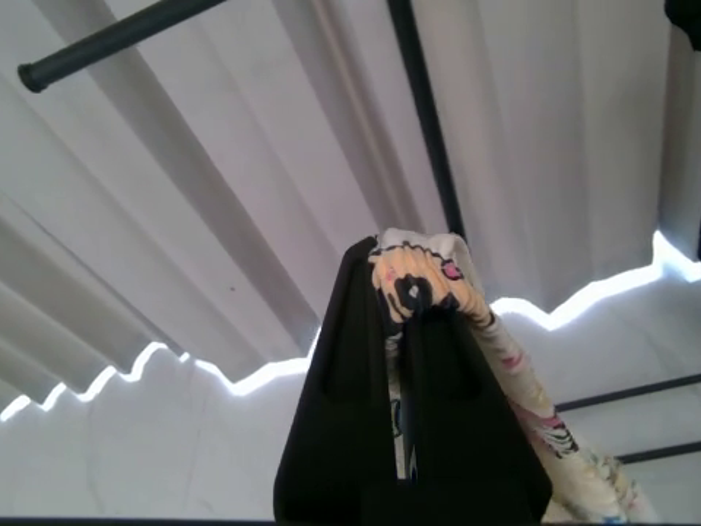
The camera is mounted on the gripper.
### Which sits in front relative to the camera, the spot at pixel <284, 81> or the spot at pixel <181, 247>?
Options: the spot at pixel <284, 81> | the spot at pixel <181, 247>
the spot at pixel <284, 81>

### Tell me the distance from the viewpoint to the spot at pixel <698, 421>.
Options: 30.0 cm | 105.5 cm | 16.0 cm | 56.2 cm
105.5 cm

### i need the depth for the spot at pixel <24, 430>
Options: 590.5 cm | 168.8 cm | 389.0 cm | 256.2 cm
168.8 cm

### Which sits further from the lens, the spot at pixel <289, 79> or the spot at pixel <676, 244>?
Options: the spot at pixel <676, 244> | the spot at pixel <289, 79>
the spot at pixel <676, 244>

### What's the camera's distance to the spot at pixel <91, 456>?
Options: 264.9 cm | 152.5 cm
152.5 cm

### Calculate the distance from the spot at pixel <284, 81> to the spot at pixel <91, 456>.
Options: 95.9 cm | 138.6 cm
138.6 cm

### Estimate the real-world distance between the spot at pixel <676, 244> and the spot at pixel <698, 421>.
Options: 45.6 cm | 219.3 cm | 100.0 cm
45.6 cm

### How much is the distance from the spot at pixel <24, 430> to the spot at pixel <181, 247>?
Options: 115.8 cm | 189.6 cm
115.8 cm

